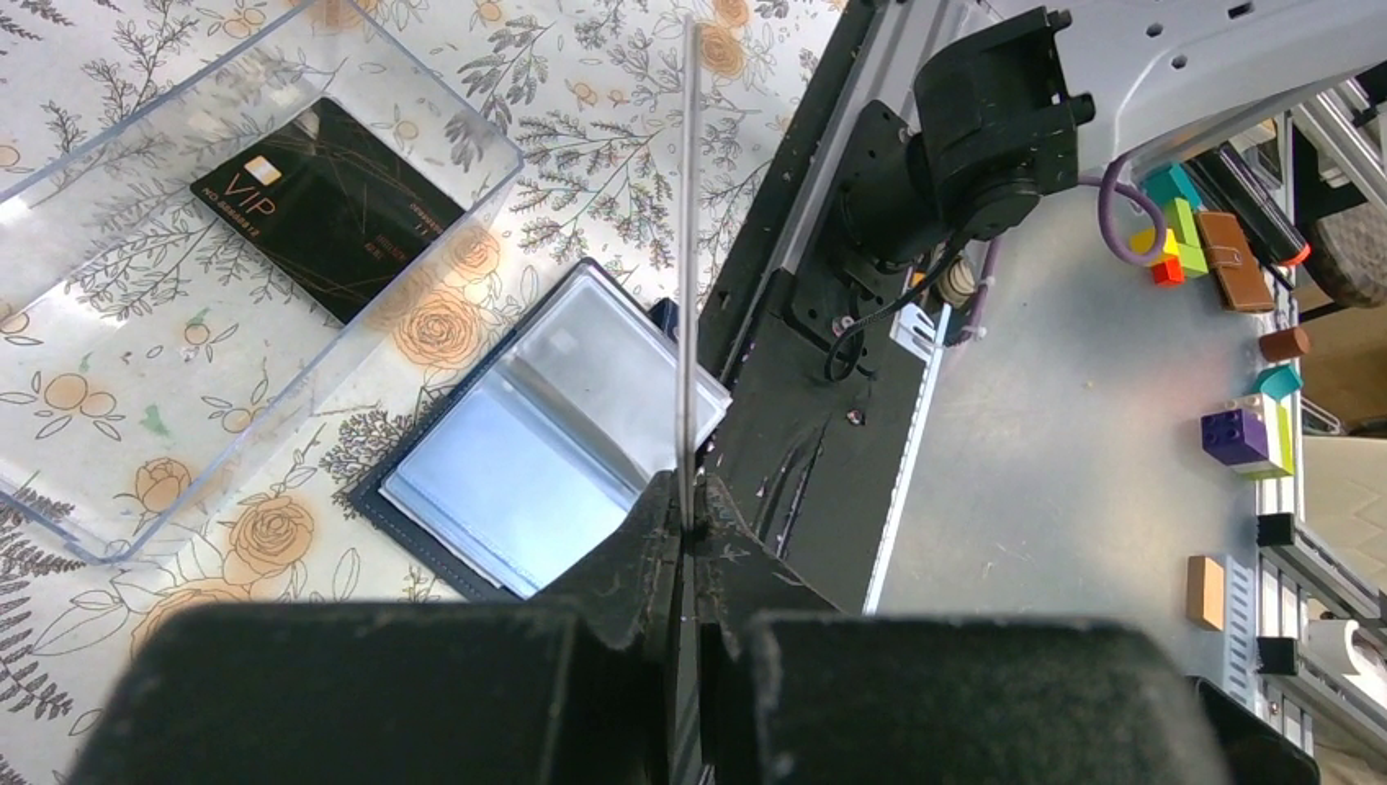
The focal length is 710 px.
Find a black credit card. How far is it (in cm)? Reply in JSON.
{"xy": [319, 195], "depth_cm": 29.5}
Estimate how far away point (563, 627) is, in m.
0.035
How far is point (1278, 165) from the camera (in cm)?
83.4
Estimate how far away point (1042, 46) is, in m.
0.328
